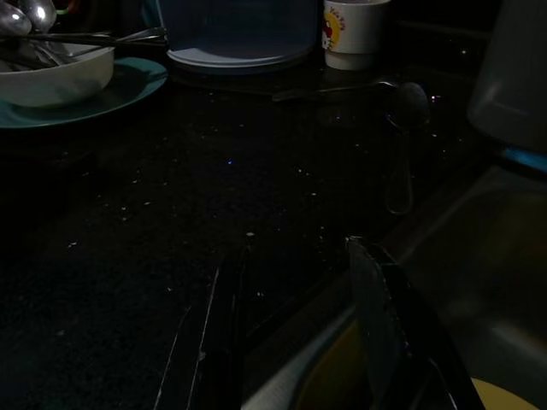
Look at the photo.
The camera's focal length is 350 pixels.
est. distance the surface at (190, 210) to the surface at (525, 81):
28.9 cm
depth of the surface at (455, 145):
33.5 cm
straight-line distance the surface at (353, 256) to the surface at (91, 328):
14.7 cm
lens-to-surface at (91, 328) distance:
17.7 cm
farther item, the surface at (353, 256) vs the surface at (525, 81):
the surface at (525, 81)
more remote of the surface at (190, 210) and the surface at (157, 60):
the surface at (157, 60)
